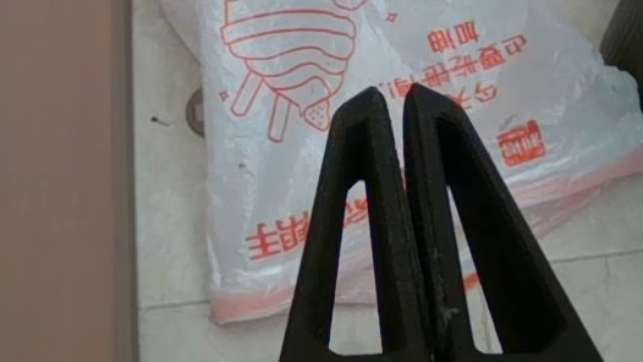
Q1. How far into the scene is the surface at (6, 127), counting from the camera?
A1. 17.9in

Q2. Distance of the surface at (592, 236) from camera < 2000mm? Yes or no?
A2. Yes

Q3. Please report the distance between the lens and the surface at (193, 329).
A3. 27.2in

